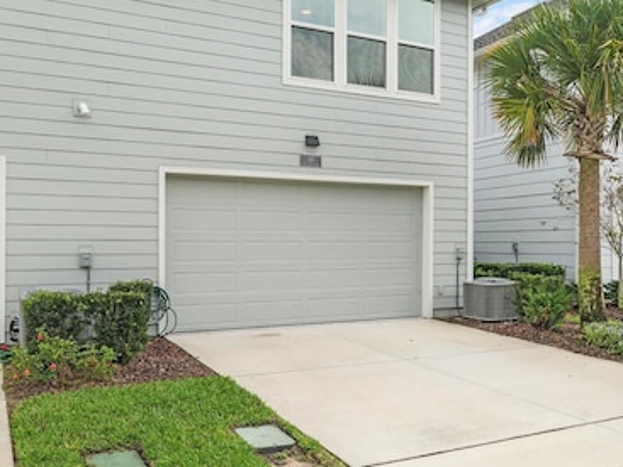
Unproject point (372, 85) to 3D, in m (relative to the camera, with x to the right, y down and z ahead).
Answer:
(0.91, -2.18, 9.24)

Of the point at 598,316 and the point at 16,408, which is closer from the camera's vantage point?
the point at 16,408

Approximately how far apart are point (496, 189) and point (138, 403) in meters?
10.0

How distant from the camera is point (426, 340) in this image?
7889 millimetres

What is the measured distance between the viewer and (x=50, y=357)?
552 cm

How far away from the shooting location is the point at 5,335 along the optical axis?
281 inches

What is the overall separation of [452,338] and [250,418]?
4.04 meters

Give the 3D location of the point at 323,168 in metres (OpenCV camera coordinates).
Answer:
(0.17, -0.92, 8.91)

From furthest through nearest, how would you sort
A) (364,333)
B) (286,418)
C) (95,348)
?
(364,333) > (95,348) > (286,418)

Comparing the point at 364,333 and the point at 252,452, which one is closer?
the point at 252,452

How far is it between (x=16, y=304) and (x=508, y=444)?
18.4ft

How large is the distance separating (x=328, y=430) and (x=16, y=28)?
19.3 ft

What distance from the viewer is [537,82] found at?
27.2 feet

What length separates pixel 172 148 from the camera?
8014 mm

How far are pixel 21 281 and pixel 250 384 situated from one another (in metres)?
3.24

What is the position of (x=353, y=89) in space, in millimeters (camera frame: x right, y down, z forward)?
(620, -2090, 9062)

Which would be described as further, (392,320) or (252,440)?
(392,320)

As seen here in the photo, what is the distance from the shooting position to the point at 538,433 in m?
4.46

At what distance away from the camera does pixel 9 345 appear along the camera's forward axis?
6.95 meters

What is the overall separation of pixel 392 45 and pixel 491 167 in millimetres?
5052

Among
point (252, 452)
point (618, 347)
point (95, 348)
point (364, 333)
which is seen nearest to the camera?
point (252, 452)

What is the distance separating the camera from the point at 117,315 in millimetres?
6126

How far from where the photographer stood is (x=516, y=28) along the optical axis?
8.62m
